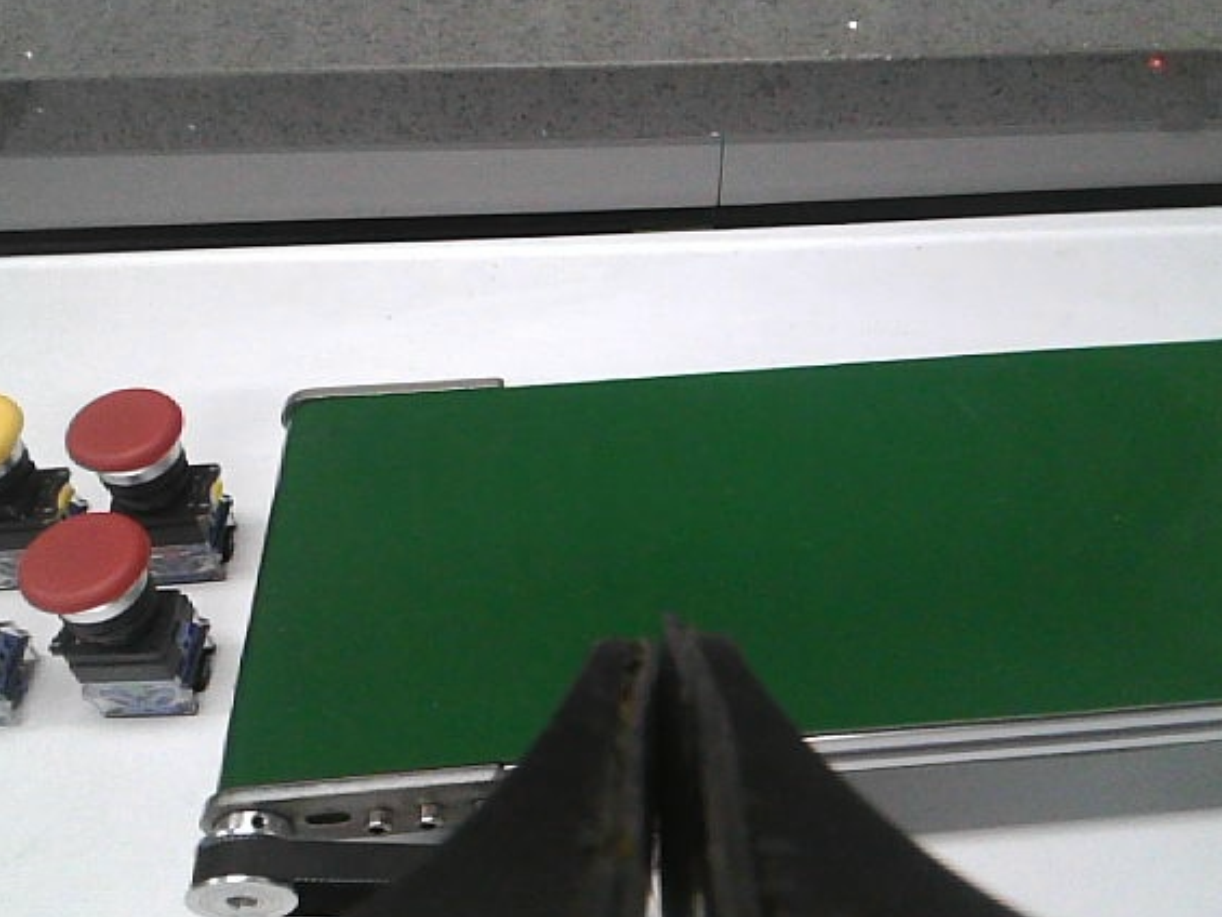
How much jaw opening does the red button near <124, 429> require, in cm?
3.7

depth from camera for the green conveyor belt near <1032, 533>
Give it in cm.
34.3

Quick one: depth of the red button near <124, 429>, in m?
0.366

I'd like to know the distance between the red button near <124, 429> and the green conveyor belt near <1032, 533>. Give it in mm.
306

